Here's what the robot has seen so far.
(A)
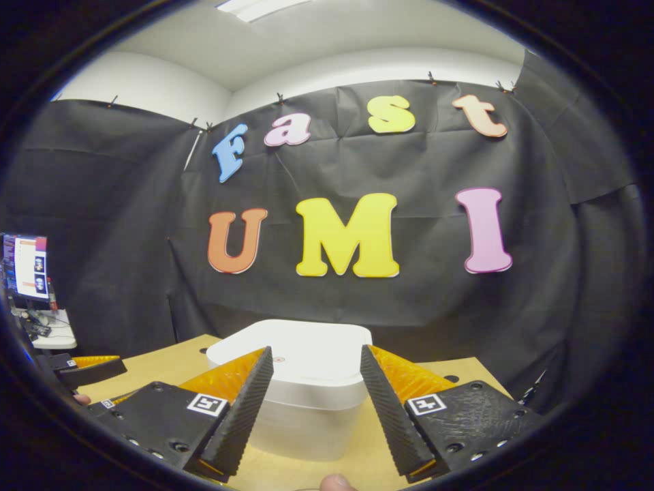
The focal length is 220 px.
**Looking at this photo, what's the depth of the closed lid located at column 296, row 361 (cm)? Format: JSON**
{"value_cm": 22.1}

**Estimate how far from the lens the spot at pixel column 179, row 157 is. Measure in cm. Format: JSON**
{"value_cm": 104.0}

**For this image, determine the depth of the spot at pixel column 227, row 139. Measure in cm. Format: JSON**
{"value_cm": 102.0}

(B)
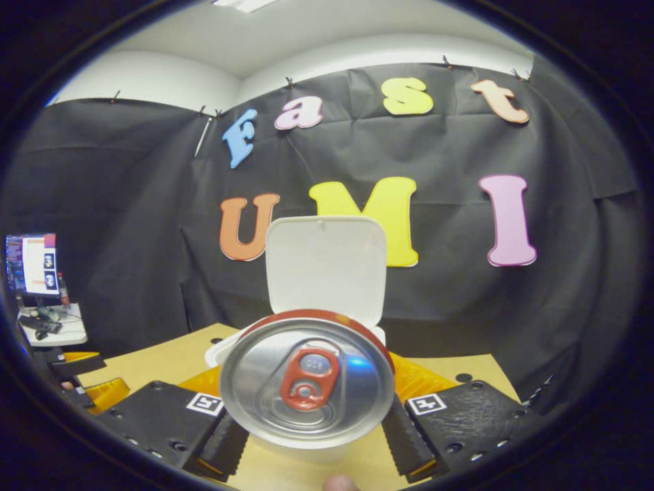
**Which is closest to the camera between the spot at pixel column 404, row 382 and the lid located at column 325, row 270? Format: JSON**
{"value": "spot at pixel column 404, row 382"}

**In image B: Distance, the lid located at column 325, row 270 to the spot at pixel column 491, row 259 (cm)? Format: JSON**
{"value_cm": 50.2}

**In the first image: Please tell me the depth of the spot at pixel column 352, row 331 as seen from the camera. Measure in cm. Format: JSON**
{"value_cm": 33.5}

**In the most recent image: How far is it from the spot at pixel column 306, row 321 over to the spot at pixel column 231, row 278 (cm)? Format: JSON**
{"value_cm": 88.1}

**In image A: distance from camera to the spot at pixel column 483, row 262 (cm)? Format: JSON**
{"value_cm": 54.1}

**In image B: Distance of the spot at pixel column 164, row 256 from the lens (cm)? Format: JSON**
{"value_cm": 91.2}

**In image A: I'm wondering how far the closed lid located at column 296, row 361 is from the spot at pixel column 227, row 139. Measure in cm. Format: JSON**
{"value_cm": 128.1}

